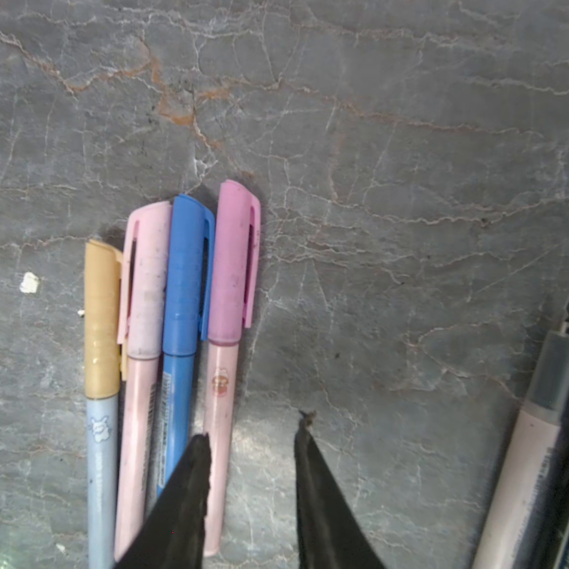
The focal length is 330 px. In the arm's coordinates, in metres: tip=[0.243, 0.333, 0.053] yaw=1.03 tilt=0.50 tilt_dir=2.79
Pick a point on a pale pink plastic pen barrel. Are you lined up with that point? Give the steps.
Pale pink plastic pen barrel: at (238, 205)
Going straight down, the gripper lands at: (255, 398)
Error right in the image ≈ -0.007 m
Error up in the image ≈ 0.073 m
Image right, in the arm's axes = (cos(yaw), sin(yaw)) = (cos(1.03), sin(1.03)) = (0.515, 0.857)
Image up, in the arm's axes = (-sin(yaw), cos(yaw)) = (-0.857, 0.515)
Move = error right * image right + error up * image up = -0.007 * (0.515, 0.857) + 0.073 * (-0.857, 0.515) = (-0.066, 0.032) m
Goal = tip + move = (0.243, 0.333) + (-0.066, 0.032) = (0.177, 0.365) m
Length of the move = sqrt((-0.066)^2 + 0.032^2) = 0.073 m
Lined up (within 0.02 m)? 0.073 >= 0.02, so no
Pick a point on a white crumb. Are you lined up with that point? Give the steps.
White crumb: at (30, 280)
Going straight down, the gripper lands at: (255, 398)
Error right in the image ≈ -0.097 m
Error up in the image ≈ 0.045 m
Image right, in the arm's axes = (cos(yaw), sin(yaw)) = (cos(1.03), sin(1.03)) = (0.515, 0.857)
Image up, in the arm's axes = (-sin(yaw), cos(yaw)) = (-0.857, 0.515)
Move = error right * image right + error up * image up = -0.097 * (0.515, 0.857) + 0.045 * (-0.857, 0.515) = (-0.089, -0.060) m
Goal = tip + move = (0.243, 0.333) + (-0.089, -0.060) = (0.154, 0.273) m
Length of the move = sqrt((-0.089)^2 + (-0.060)^2) = 0.107 m
Lined up (within 0.02 m)? 0.107 >= 0.02, so no
